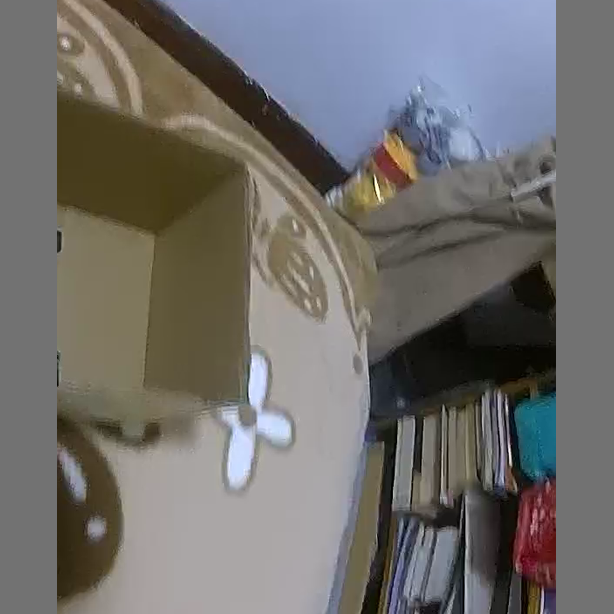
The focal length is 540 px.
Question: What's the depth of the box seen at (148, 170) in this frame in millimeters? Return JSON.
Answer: {"value_mm": 296}

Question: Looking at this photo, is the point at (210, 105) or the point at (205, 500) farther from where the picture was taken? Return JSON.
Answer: {"value": "point at (210, 105)"}

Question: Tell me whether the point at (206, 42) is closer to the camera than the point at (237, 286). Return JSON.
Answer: {"value": false}

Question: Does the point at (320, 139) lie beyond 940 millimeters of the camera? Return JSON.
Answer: {"value": true}

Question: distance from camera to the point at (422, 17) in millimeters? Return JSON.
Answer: {"value_mm": 1048}

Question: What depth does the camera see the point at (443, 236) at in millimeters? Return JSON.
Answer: {"value_mm": 1125}

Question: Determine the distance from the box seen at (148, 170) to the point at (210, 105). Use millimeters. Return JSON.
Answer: {"value_mm": 257}

